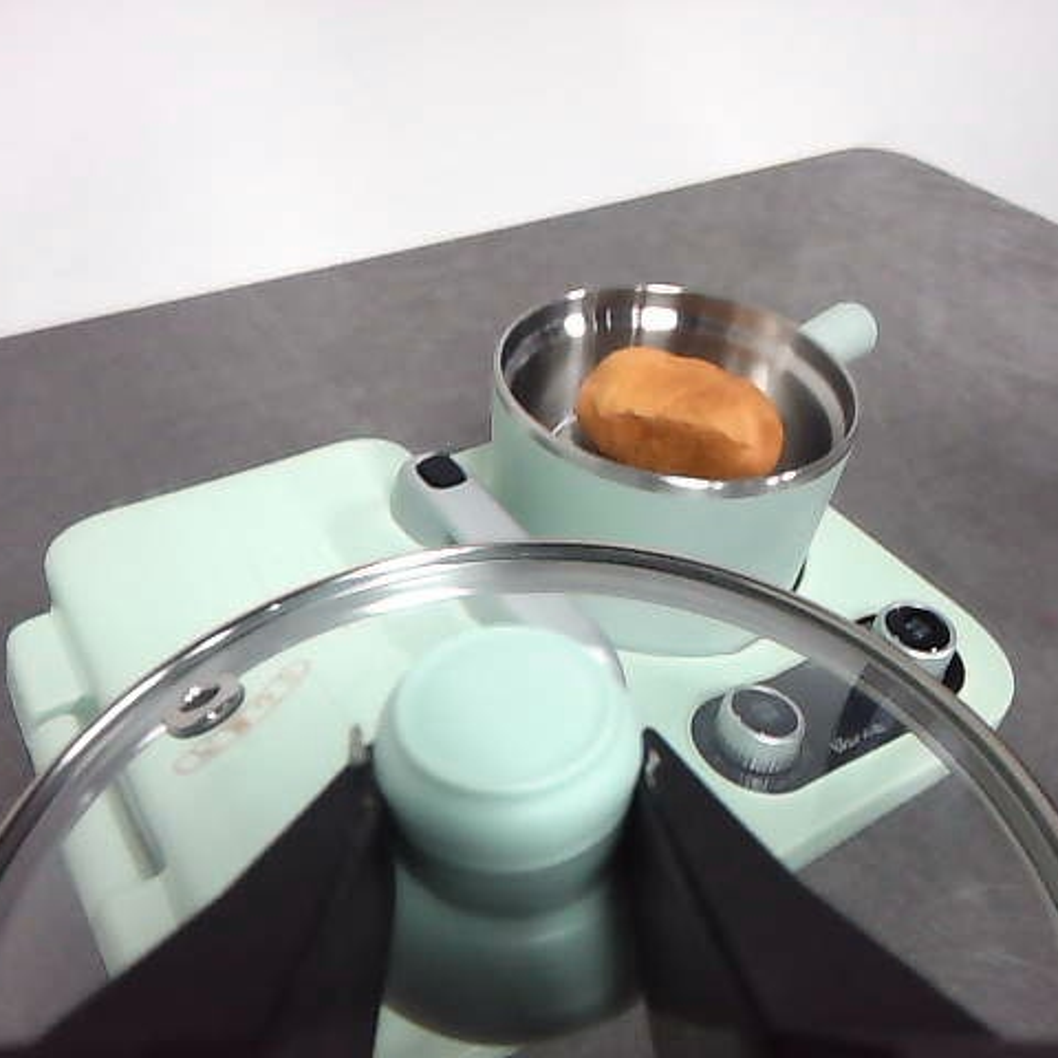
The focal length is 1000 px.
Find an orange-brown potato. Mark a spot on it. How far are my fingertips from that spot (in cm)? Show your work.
Where the fingertips would meet: pixel (518, 770), depth ~ 12.3 cm
Orange-brown potato: pixel (679, 413), depth ~ 41.8 cm
Ahead = object depth - fingertip depth = 41.8 - 12.3 = 29.5 cm
Right of the fingertips ~ 7.0 cm
Down from the fingertips ~ -7.8 cm
Distance = sqrt(ahead**2 + right**2 + down**2) = sqrt(29.5**2 + 7.0**2 + (-7.8)**2) = 31.3 cm
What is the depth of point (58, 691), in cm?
36.1
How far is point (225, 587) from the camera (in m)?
0.391
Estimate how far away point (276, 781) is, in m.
0.170
